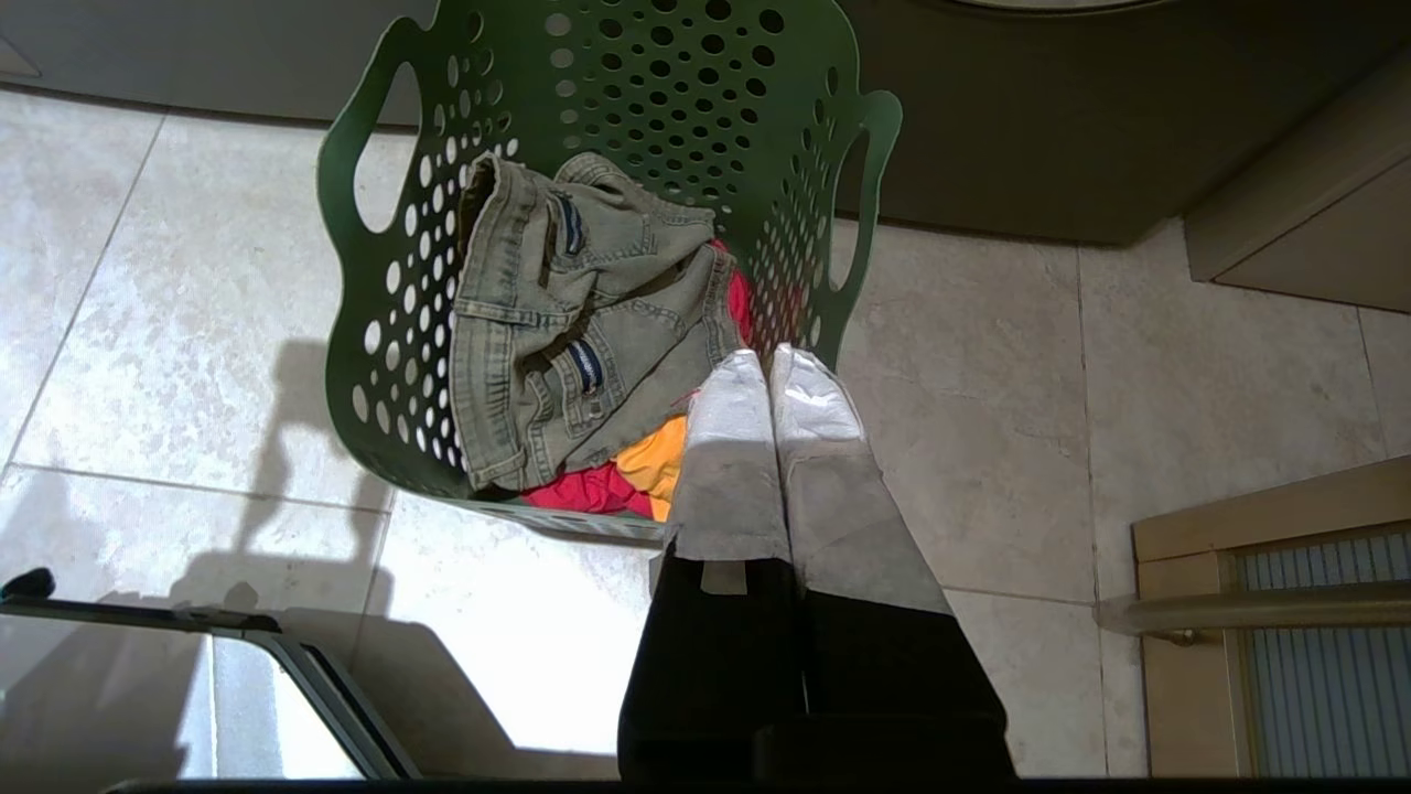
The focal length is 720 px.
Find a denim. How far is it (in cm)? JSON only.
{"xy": [595, 332], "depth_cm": 57.7}
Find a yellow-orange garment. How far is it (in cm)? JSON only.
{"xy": [648, 461], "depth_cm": 59.4}
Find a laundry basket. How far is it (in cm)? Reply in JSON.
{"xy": [692, 86], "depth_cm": 58.1}
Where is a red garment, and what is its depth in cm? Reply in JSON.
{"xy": [590, 492], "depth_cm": 62.6}
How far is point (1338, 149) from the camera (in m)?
0.631
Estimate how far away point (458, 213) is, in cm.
51.0
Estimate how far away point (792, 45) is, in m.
0.525
